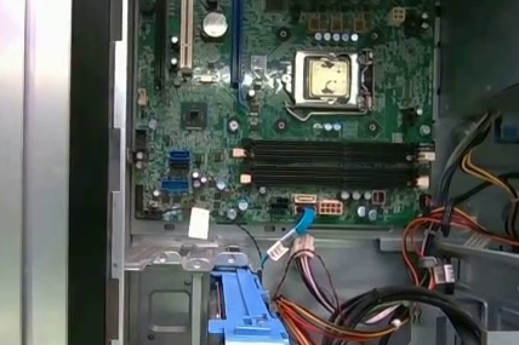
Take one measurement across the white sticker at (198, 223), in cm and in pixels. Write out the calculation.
Physical size ≈ 2.3 cm
Opposite edges: (197, 239), (200, 208)
Size in pixels = √((200 - 197)² + (239 - 208)²) = 31 px
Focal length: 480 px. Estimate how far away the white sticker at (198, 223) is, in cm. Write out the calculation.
Depth = focal length × physical size / size in pixels = 480 × 2.3 / 31 = 35.6 cm
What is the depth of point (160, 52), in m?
0.394
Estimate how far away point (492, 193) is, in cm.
40.7
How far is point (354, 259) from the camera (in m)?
0.410
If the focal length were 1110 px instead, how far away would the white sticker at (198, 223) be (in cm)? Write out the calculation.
Depth = focal length × physical size / size in pixels = 1110 × 2.3 / 31 = 82.4 cm
